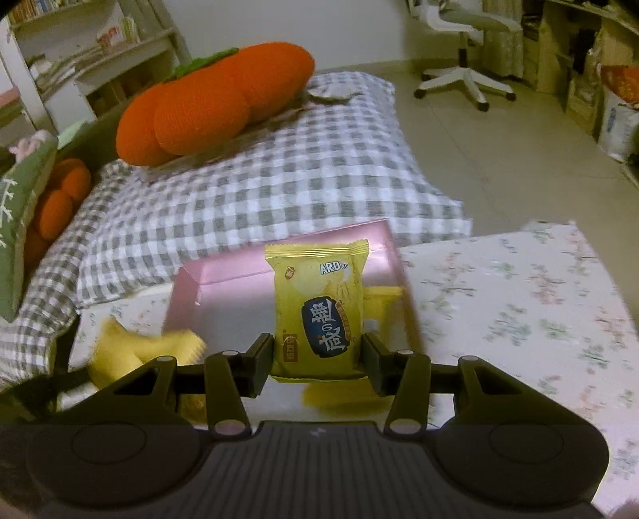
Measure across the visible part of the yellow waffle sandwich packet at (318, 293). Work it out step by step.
Real span ≈ 6.3 cm
Endpoints: (316, 244), (323, 379)
Span in pixels = √((323 − 316)² + (379 − 244)²) = 135 px
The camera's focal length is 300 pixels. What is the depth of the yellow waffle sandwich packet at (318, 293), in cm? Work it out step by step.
Depth = focal length × real span / span in pixels = 300 × 6.3 / 135 = 14.0 cm
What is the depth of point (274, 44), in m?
0.386
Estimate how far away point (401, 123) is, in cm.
118.6
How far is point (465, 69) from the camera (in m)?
1.159
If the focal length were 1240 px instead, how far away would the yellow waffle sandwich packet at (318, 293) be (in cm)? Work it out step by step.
Depth = focal length × real span / span in pixels = 1240 × 6.3 / 135 = 57.9 cm
